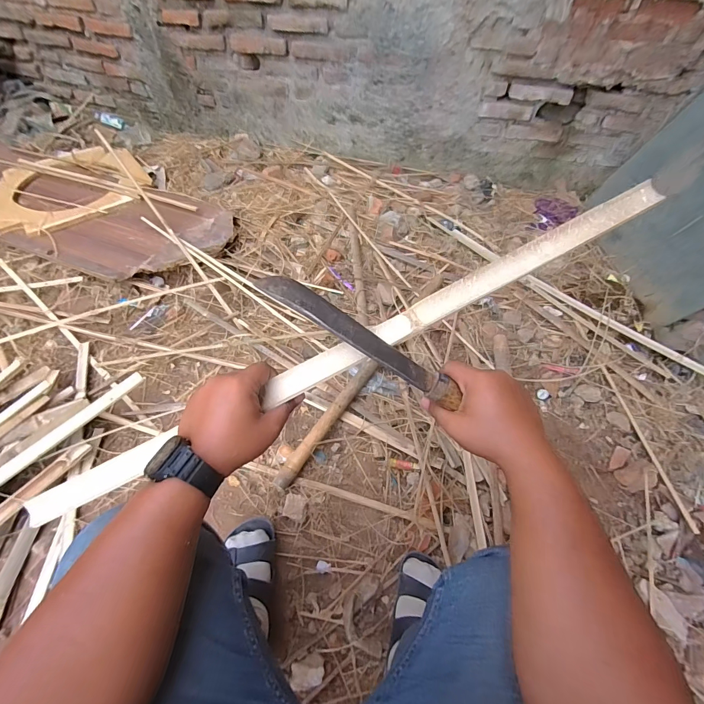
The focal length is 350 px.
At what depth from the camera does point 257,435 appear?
0.353 metres

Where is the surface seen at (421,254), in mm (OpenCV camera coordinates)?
(242, -341, 1234)

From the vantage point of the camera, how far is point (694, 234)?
3.363 feet

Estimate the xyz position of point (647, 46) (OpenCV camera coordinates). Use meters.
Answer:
(0.918, -0.949, 1.101)

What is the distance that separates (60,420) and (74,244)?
2.042ft

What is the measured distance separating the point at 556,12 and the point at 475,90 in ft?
0.910

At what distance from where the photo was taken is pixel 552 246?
16.33 inches

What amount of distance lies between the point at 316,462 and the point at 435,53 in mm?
1367

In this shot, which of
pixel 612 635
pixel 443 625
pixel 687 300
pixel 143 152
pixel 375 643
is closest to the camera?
pixel 612 635

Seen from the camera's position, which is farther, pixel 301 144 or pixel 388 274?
pixel 301 144

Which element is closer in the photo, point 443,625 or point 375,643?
point 443,625

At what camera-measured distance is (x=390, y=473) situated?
2.723 feet

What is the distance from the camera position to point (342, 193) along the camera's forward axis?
4.504 feet

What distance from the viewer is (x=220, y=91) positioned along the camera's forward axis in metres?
1.418

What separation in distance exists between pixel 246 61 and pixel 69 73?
78.7 centimetres

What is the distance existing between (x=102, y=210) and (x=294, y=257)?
65.5 cm

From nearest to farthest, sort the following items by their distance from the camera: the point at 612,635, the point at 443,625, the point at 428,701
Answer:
the point at 612,635, the point at 428,701, the point at 443,625

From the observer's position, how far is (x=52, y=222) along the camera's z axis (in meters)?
1.132

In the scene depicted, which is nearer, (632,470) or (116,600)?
(116,600)

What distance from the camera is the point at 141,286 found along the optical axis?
1102 mm

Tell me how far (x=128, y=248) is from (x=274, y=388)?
0.993 meters

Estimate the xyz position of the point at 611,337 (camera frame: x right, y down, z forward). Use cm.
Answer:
(77.2, -4.3, 105.6)

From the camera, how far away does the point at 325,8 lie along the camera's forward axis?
3.835ft
